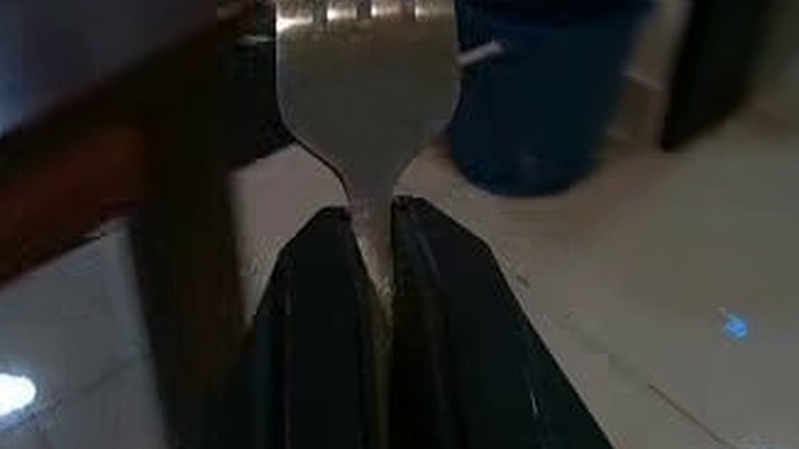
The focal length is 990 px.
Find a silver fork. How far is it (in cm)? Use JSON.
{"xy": [367, 76], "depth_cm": 11.9}
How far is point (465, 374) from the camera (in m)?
0.076
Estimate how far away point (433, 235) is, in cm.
9.4
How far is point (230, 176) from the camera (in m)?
0.430
